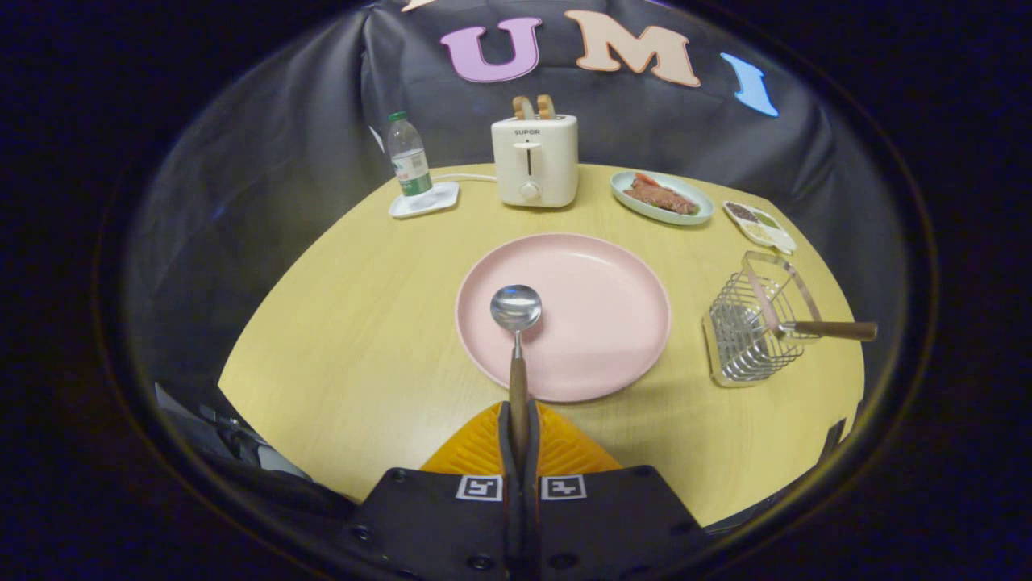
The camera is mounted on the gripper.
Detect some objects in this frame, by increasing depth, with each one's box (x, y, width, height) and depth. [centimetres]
- pink plate: [456, 233, 215, 169], 25.0 cm
- white toaster: [491, 115, 88, 92], 33.7 cm
- green plastic bottle: [386, 111, 47, 85], 35.4 cm
- red meat: [624, 174, 75, 41], 40.5 cm
- light green plate: [610, 171, 105, 54], 46.0 cm

